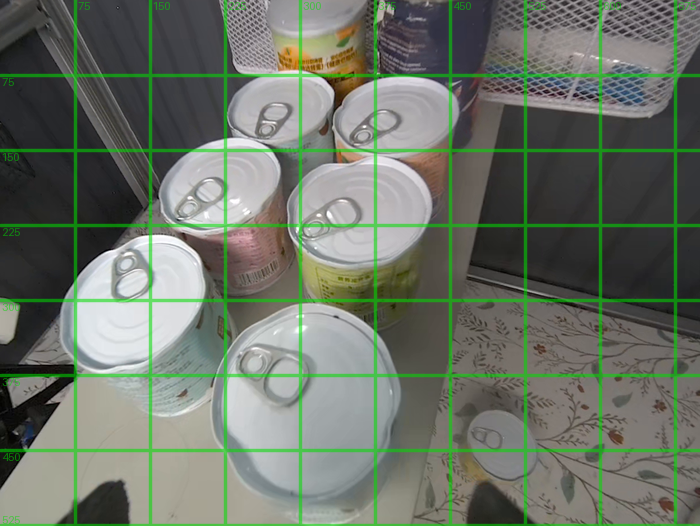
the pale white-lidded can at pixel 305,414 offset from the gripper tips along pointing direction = 2.0 inches
